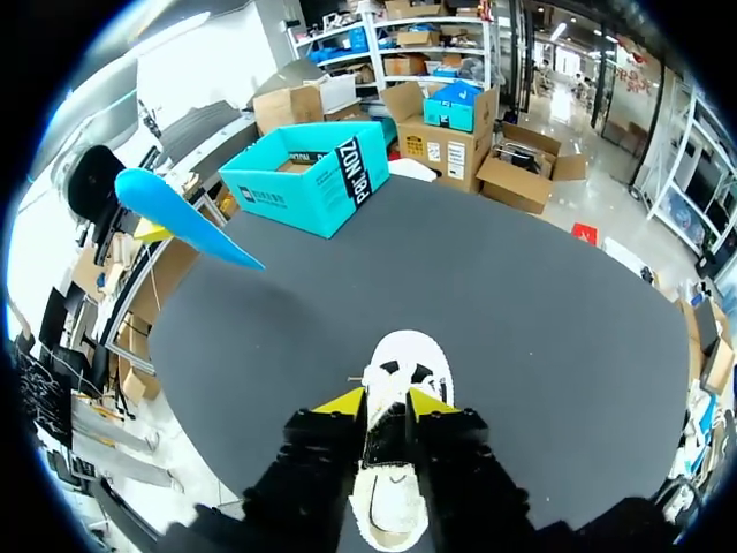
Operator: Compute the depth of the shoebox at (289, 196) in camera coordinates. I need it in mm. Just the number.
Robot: 369
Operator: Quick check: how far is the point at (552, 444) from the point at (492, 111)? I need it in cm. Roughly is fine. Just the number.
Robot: 171
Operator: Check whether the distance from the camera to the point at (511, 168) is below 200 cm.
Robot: yes
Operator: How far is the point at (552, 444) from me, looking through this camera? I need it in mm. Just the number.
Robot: 205
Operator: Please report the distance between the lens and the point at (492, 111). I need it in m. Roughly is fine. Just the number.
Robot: 1.11
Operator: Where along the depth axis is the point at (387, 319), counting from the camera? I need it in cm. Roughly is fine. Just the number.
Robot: 33
